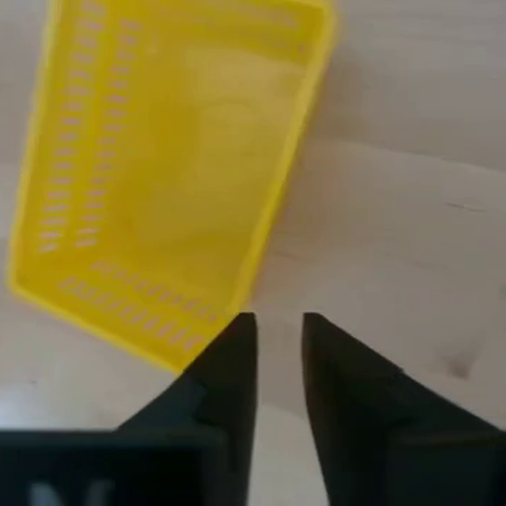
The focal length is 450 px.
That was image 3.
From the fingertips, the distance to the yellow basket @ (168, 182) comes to 5.9 inches.
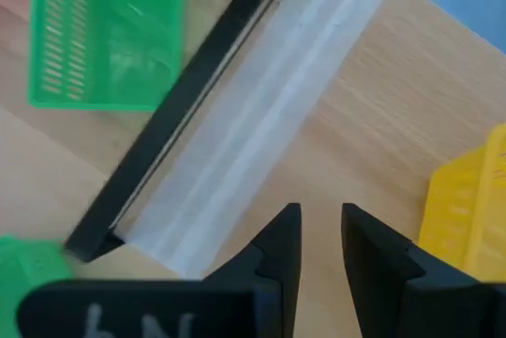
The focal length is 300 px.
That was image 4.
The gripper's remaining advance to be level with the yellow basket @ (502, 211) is 1.9 inches.
